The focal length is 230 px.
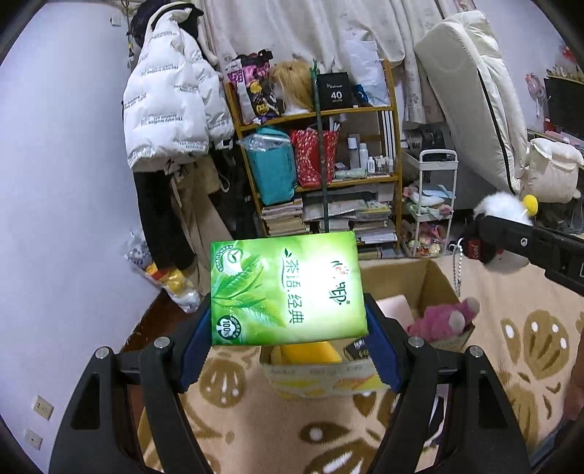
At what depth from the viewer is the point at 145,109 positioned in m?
0.489

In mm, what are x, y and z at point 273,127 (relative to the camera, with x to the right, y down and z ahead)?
(-63, -468, 879)

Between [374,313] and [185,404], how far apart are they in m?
0.363

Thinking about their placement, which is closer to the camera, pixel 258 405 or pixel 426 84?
pixel 258 405

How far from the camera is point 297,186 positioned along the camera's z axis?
3.251 feet

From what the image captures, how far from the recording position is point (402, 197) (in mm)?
965

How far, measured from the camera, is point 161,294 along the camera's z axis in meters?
1.082

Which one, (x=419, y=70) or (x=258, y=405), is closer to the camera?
(x=258, y=405)

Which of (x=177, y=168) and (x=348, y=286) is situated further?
(x=177, y=168)

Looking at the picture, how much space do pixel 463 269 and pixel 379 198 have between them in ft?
2.370

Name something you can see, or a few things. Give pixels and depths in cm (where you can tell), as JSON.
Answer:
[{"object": "yellow plush", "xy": [307, 352], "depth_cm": 24.9}, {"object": "open cardboard box", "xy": [434, 277], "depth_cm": 27.8}, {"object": "pale pink block", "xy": [396, 308], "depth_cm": 29.3}, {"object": "green tissue pack", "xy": [287, 290], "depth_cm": 9.5}, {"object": "patterned beige rug", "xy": [529, 350]}, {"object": "pink plush", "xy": [444, 321], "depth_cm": 17.1}]

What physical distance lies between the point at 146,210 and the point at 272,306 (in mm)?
901

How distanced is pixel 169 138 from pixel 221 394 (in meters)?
0.638

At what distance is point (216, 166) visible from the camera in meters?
0.999

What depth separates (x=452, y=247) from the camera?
1005mm

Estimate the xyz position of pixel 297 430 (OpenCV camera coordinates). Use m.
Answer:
(0.011, 0.253, 0.213)

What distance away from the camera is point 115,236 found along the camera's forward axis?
81.0cm

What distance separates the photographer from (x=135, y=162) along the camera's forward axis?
505 mm
